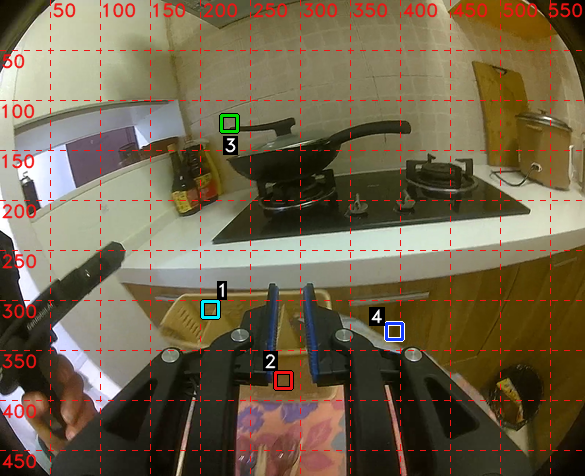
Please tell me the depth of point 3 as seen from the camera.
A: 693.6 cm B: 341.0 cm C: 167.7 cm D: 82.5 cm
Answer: D: 82.5 cm
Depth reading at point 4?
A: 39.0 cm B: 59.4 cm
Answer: A: 39.0 cm
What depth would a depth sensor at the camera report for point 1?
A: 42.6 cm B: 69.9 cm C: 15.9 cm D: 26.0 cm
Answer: D: 26.0 cm
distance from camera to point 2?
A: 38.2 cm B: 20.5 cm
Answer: B: 20.5 cm
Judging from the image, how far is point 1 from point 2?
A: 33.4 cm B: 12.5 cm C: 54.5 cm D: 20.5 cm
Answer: B: 12.5 cm
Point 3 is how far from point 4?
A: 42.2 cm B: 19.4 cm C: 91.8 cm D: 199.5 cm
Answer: C: 91.8 cm
